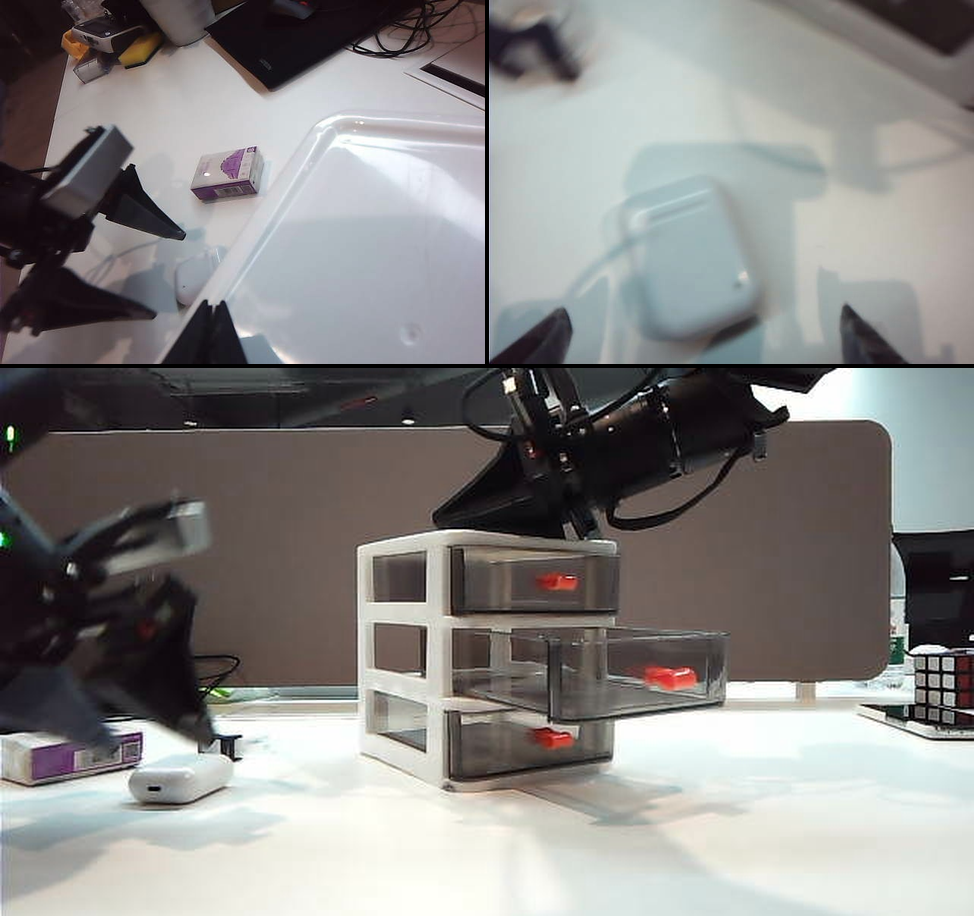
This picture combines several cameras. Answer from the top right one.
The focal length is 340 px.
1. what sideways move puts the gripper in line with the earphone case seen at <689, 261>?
The TCP must translate sideways to align with the earphone case seen at <689, 261>, by 10 mm to the left.
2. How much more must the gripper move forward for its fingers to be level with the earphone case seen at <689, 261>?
The axial distance from the jaws to the earphone case seen at <689, 261> is 38 mm.
